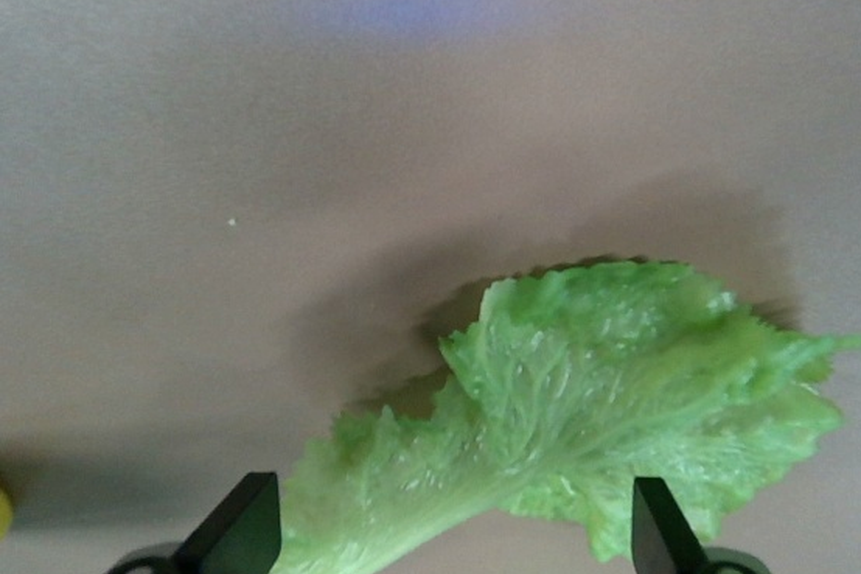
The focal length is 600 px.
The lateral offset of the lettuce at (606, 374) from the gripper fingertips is 0.038 metres to the right.
